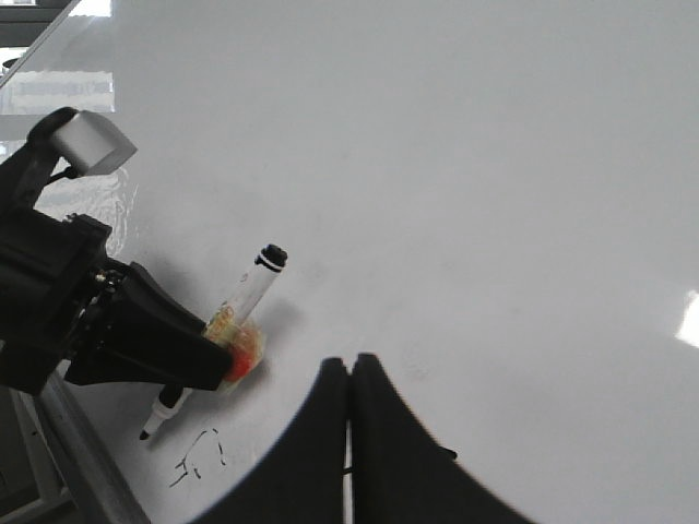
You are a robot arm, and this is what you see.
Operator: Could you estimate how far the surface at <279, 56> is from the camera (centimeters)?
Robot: 46.0
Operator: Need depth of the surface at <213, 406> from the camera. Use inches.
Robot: 12.5
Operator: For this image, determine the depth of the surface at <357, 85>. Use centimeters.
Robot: 39.3
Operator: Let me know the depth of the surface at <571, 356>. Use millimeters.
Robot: 237
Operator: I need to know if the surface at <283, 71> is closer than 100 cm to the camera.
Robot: yep
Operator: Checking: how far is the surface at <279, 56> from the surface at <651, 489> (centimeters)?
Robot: 40.4
